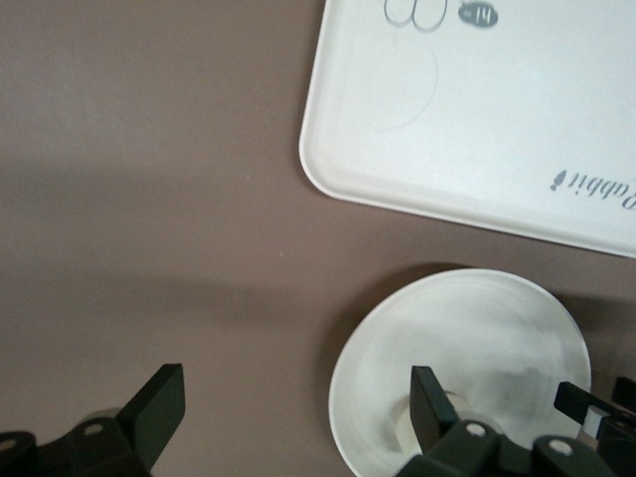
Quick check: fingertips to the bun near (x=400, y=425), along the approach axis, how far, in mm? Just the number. 133
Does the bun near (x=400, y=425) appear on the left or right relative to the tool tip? right
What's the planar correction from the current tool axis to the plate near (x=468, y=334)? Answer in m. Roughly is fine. right: 0.12; down: 0.02
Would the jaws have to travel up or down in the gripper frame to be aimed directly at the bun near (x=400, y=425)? down
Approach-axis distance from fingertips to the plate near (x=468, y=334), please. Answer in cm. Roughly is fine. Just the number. 13
